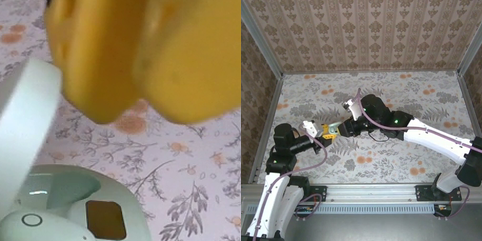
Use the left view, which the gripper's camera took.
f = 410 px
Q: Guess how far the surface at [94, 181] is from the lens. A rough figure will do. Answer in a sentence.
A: The distance from the camera to the surface at [94, 181] is 4 in.
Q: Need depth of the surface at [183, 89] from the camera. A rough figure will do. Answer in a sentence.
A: From the viewpoint of this photo, the surface at [183, 89] is 3 in away.
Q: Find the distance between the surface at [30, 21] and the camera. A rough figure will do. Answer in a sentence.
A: The surface at [30, 21] sits 30 in from the camera.
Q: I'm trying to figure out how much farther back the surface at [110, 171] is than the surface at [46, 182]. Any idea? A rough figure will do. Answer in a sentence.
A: In this image, the surface at [110, 171] is behind the surface at [46, 182] by roughly 15 in.
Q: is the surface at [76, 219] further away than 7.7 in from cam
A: no
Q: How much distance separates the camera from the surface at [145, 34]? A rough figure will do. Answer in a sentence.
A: The estimated depth of the surface at [145, 34] from the camera is 3 in.
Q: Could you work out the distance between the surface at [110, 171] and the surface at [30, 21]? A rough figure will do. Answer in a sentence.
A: The segment joining the surface at [110, 171] and the surface at [30, 21] has a length of 16 in.
